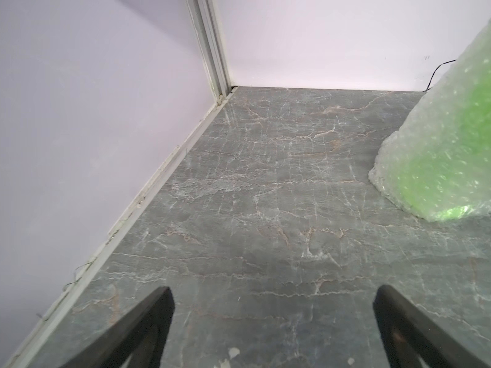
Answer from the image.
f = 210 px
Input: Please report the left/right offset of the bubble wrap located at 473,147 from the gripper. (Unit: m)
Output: 0.127 m right
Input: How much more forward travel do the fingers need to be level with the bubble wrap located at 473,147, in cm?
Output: 6.1 cm
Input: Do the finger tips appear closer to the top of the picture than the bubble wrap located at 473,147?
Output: no
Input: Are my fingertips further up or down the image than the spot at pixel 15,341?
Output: up
